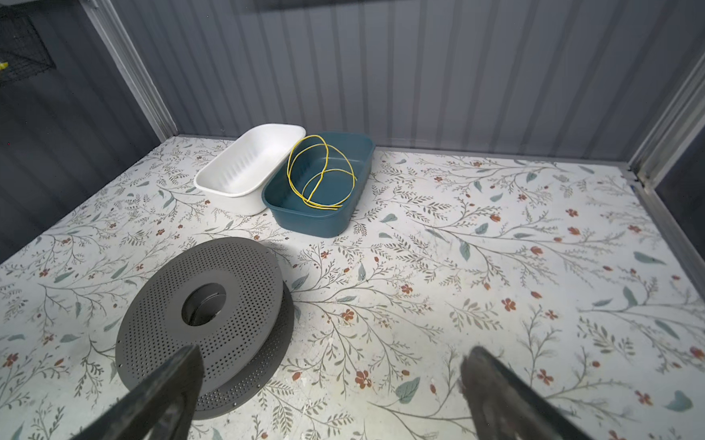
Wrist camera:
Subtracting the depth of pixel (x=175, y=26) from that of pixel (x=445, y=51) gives -9.8 centimetres.
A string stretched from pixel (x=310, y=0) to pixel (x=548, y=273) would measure 59.8 centimetres.
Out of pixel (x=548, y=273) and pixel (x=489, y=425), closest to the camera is pixel (x=489, y=425).
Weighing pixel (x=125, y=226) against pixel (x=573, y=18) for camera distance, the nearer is pixel (x=573, y=18).
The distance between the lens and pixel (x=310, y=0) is 50.7 centimetres.
